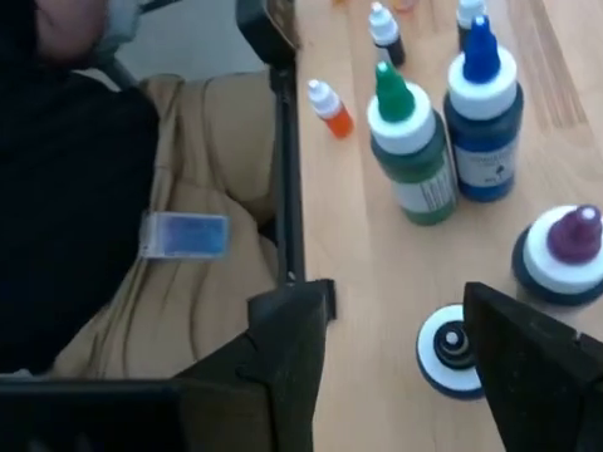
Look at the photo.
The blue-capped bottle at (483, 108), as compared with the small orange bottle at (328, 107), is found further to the right in the image.
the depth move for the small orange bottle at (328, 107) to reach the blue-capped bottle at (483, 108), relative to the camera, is closer
